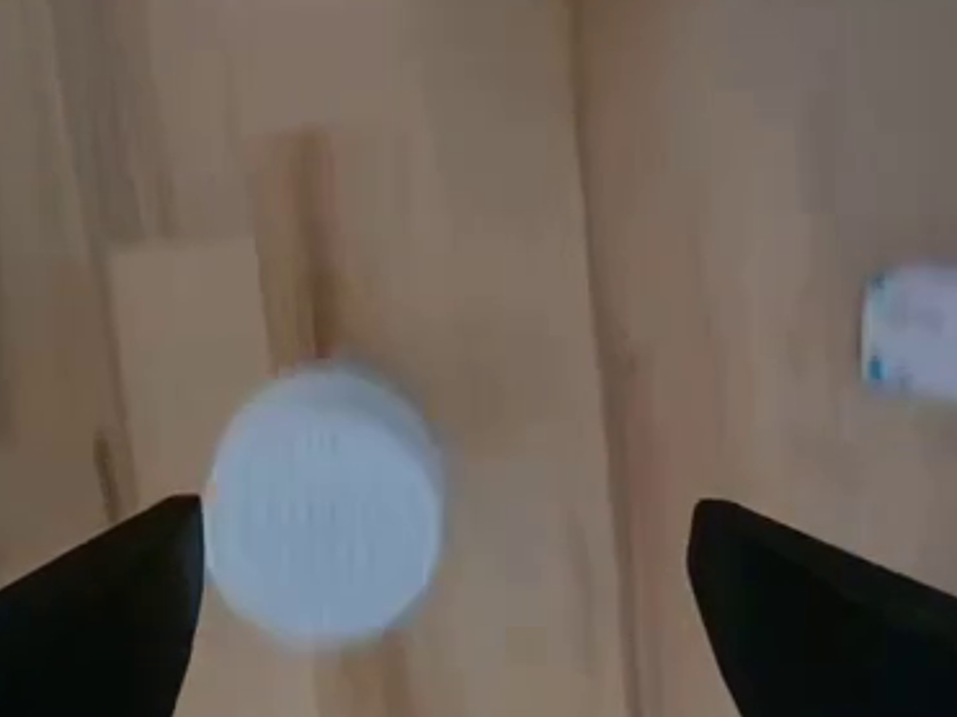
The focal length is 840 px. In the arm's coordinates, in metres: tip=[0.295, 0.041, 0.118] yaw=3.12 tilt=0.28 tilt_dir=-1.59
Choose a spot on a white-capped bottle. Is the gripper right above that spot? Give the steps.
White-capped bottle: at (323, 499)
Spot straight below the gripper: (446, 491)
Offset right in the picture ~ -0.021 m
Offset up in the picture ~ 0.000 m
Picture right, in the arm's axes = (cos(yaw), sin(yaw)) = (cos(3.12), sin(3.12)) = (-1.000, 0.022)
Picture up, in the arm's axes = (-sin(yaw), cos(yaw)) = (-0.022, -1.000)
Move = offset right * picture right + offset up * picture up = -0.021 * (-1.000, 0.022) + 0.000 * (-0.022, -1.000) = (0.021, 0.000) m
New position = tip + move = (0.295, 0.041) + (0.021, 0.000) = (0.316, 0.041) m
Distance to move = sqrt(0.021**2 + 0.000**2) = 0.021 m
Lined up (within 0.02 m)? 0.021 >= 0.02, so no
